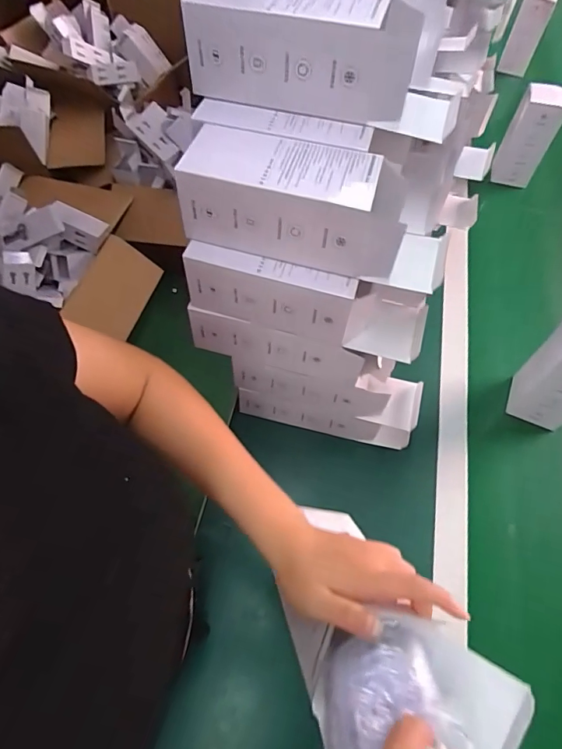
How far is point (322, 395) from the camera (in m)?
0.519
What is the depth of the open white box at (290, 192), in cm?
38.5
